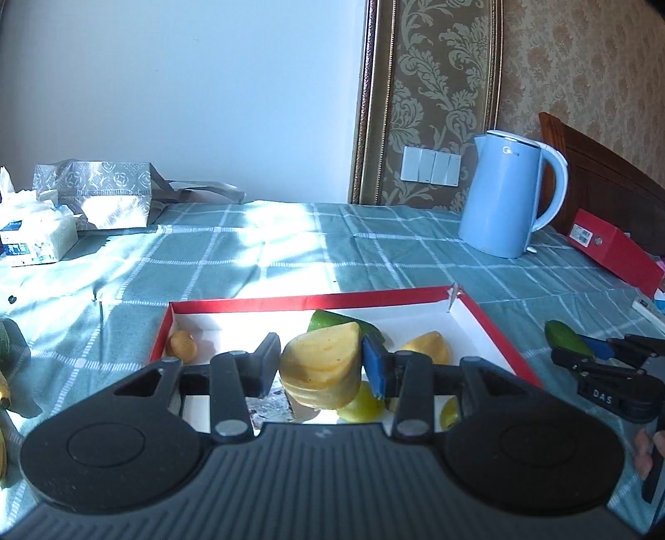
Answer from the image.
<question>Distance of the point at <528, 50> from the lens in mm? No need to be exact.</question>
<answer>It's about 657 mm away.</answer>
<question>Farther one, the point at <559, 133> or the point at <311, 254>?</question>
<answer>The point at <559, 133>, by depth.</answer>
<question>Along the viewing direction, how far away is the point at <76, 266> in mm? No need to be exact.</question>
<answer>It's roughly 368 mm from the lens.</answer>
